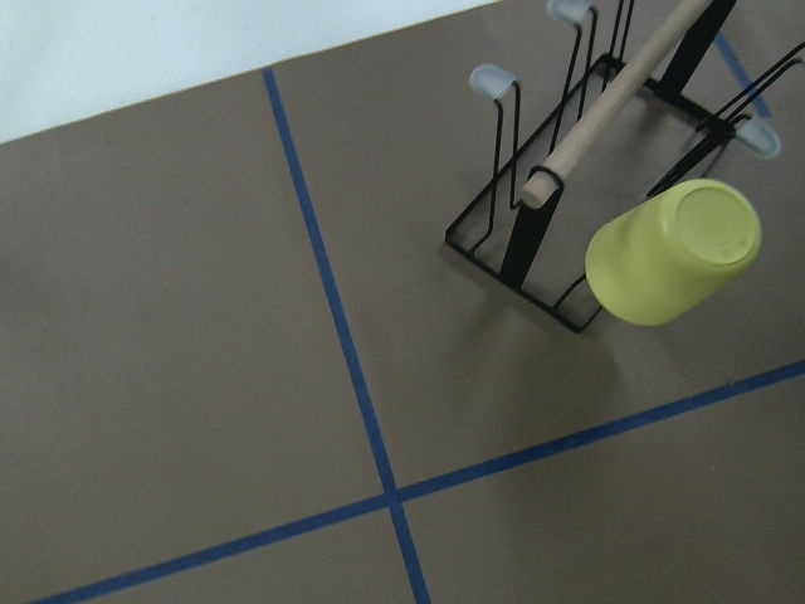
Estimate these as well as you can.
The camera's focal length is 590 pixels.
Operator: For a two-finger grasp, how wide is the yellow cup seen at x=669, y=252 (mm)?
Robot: 64 millimetres
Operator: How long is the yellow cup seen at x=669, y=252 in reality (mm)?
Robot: 98 millimetres
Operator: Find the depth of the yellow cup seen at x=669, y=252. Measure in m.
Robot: 0.311 metres
